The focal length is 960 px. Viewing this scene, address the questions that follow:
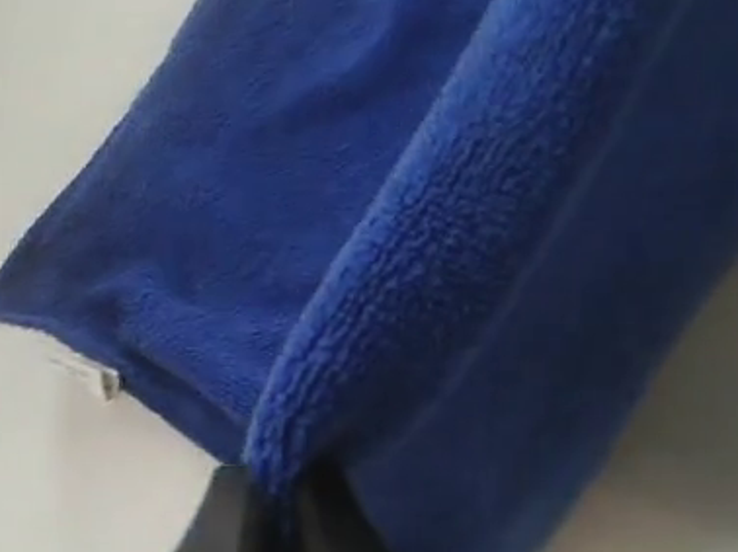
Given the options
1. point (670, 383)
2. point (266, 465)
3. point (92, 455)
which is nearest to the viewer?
point (266, 465)

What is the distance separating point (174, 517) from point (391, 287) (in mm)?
202

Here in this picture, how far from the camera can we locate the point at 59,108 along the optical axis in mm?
357

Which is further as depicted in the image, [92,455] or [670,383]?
[92,455]

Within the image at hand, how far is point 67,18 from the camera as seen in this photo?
36.9cm

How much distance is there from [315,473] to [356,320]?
18mm

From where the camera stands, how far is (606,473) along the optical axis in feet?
0.772

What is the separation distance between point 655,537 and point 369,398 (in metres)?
0.145

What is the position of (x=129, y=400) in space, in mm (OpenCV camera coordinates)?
(-78, 41, 307)

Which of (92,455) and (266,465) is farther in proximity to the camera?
(92,455)

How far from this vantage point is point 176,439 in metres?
0.295

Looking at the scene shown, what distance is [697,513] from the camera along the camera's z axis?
0.231 meters

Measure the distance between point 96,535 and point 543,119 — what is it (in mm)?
235

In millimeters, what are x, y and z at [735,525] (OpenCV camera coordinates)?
(82, 56, 229)

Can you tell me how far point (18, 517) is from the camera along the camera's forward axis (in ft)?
1.024

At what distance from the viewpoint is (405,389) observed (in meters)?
0.115

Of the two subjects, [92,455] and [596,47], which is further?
[92,455]

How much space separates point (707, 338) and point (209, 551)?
0.553 feet

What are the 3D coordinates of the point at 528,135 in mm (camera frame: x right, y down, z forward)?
(18, -16, 114)

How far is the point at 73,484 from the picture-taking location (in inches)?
12.08

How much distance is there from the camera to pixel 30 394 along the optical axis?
32.5 cm

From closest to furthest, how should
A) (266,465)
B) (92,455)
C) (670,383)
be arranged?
(266,465), (670,383), (92,455)

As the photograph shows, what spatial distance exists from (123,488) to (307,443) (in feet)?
0.680
